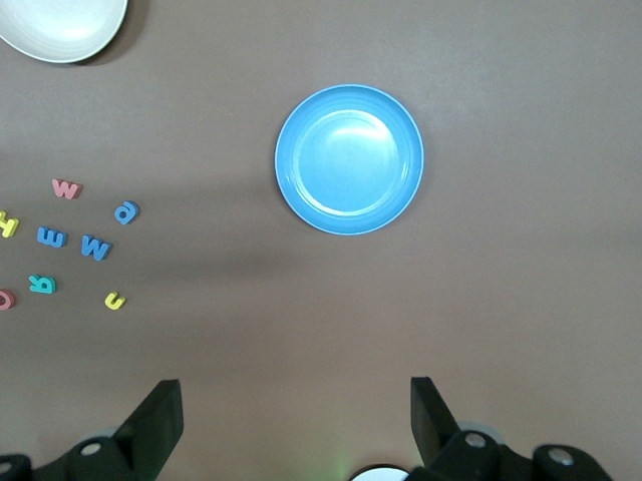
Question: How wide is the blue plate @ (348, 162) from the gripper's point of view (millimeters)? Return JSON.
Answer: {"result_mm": 195}

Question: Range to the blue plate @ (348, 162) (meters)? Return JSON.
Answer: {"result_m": 0.534}

